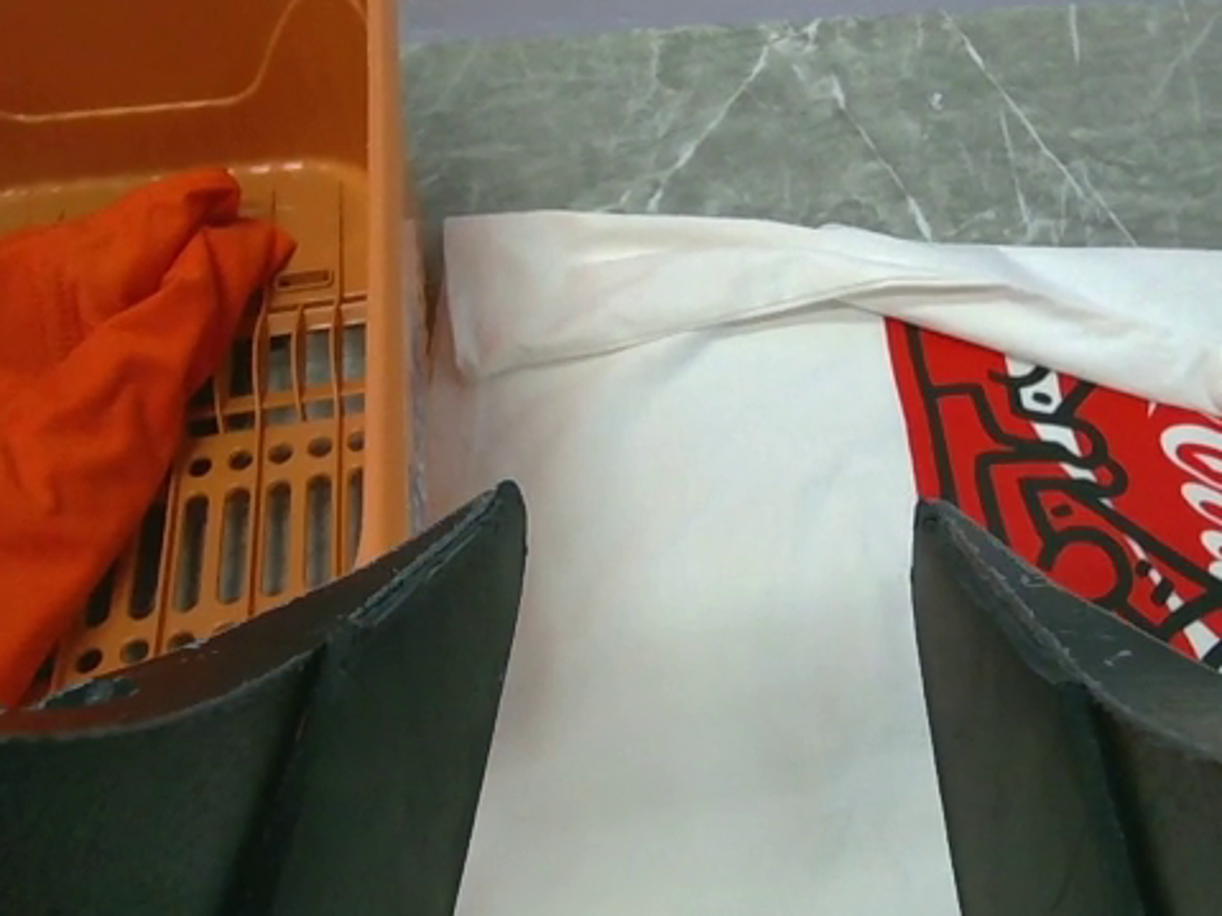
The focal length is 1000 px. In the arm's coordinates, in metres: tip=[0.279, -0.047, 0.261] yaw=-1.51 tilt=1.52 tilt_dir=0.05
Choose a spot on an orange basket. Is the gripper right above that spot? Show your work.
Orange basket: at (151, 21)
Where the gripper would land: (689, 870)
Offset right in the picture ≈ -0.250 m
Offset up in the picture ≈ 0.308 m
Picture right, in the arm's axes = (cos(yaw), sin(yaw)) = (cos(-1.51), sin(-1.51)) = (0.061, -0.998)
Picture up, in the arm's axes = (-sin(yaw), cos(yaw)) = (0.998, 0.061)
Move = offset right × picture right + offset up × picture up = -0.250 × (0.061, -0.998) + 0.308 × (0.998, 0.061) = (0.292, 0.268) m
Goal = tip + move = (0.279, -0.047) + (0.292, 0.268) = (0.571, 0.221) m
Length of the move = √(0.292² + 0.268²) = 0.396 m
Lined up (within 0.02 m)? 0.396 ≥ 0.02, so no
